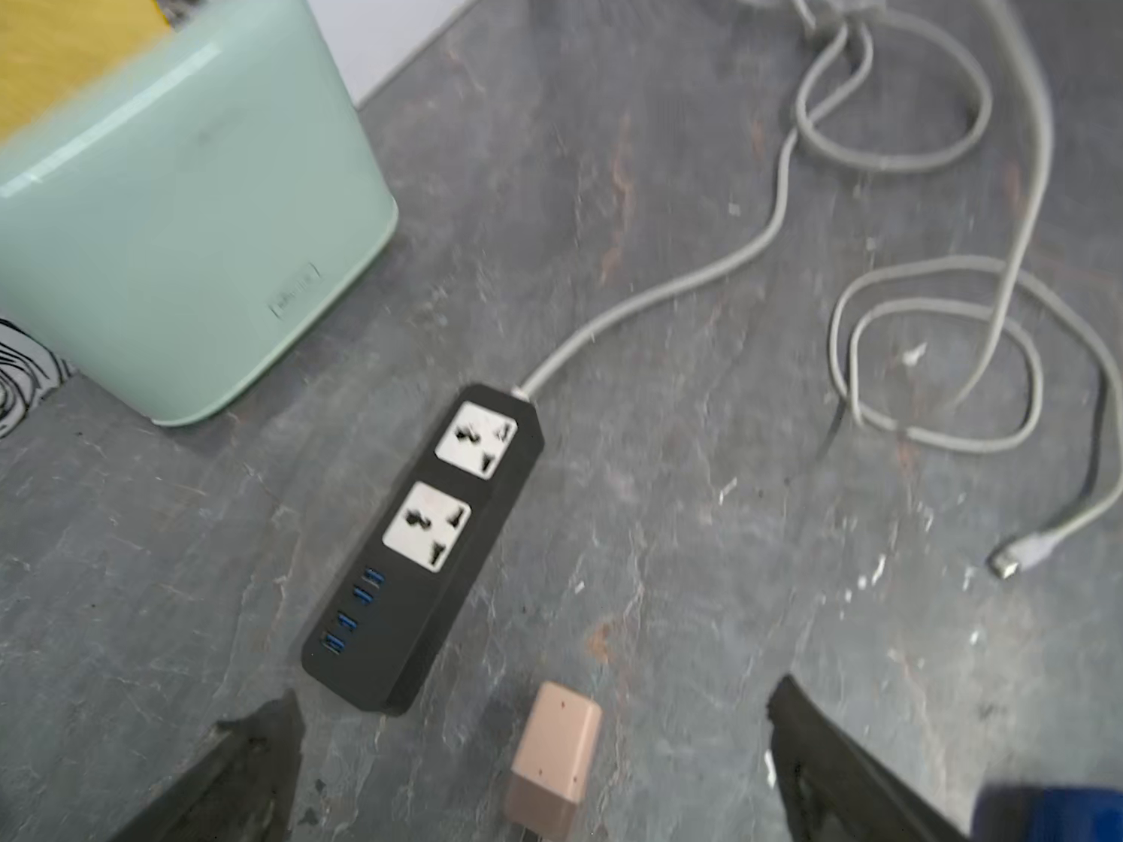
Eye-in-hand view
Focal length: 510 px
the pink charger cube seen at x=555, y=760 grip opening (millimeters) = 28
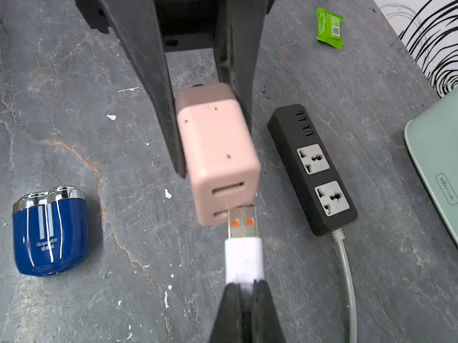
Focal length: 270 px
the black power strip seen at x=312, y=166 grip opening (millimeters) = 56
